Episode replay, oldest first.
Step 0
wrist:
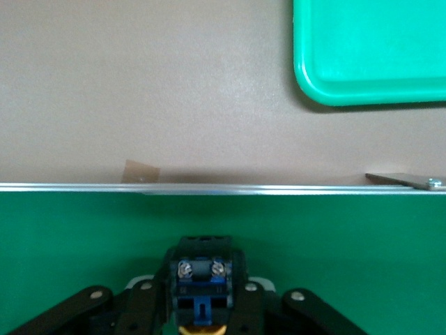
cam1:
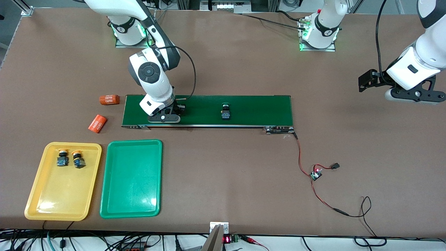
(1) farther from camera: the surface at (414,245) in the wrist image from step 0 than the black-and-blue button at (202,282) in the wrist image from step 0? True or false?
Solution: True
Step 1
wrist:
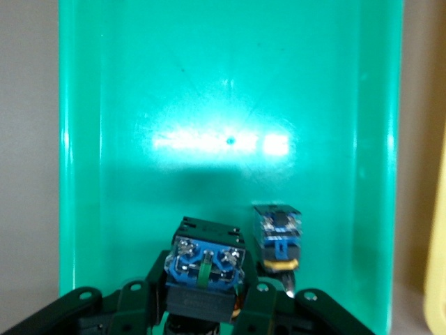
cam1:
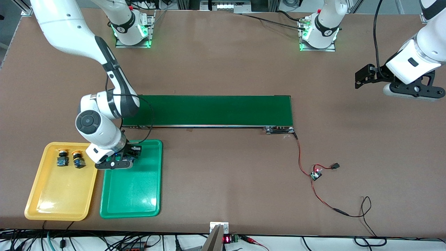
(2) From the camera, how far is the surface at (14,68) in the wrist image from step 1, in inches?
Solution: Measured from the camera, the surface at (14,68) in the wrist image from step 1 is 8.5 inches away.
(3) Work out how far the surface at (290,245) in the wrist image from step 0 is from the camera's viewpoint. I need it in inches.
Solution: Measured from the camera, the surface at (290,245) in the wrist image from step 0 is 6.2 inches away.
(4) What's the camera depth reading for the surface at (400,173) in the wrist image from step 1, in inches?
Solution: From the lens, the surface at (400,173) in the wrist image from step 1 is about 8.9 inches away.
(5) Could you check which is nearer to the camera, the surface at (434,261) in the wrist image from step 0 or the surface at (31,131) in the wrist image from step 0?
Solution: Measured from the camera, the closer of the surface at (434,261) in the wrist image from step 0 and the surface at (31,131) in the wrist image from step 0 is the surface at (434,261) in the wrist image from step 0.
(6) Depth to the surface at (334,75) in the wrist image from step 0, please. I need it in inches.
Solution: Looking through the camera, the surface at (334,75) in the wrist image from step 0 is about 8.4 inches away.
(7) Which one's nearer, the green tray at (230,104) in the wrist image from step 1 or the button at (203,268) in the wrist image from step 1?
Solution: Between the green tray at (230,104) in the wrist image from step 1 and the button at (203,268) in the wrist image from step 1, the one closer to the camera is the button.
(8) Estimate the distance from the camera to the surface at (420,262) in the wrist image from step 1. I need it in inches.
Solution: As far as I can tell, the surface at (420,262) in the wrist image from step 1 is 9.0 inches from the camera.
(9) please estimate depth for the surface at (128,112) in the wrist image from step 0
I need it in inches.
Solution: The surface at (128,112) in the wrist image from step 0 is at a depth of 8.7 inches.
